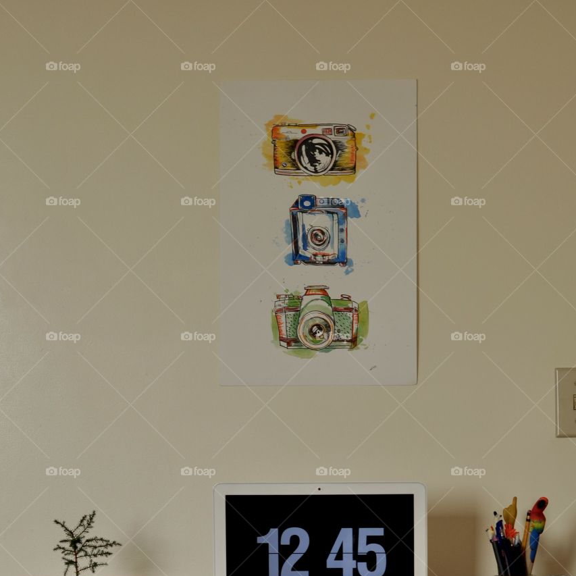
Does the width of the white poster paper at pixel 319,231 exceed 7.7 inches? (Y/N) Y
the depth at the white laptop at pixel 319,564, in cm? About 195.5 centimetres.
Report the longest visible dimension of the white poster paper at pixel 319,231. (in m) close to 0.500 metres
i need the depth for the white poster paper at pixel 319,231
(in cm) Depth: 215.2 centimetres.
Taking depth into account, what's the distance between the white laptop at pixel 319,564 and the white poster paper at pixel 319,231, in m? It's about 0.567 metres.
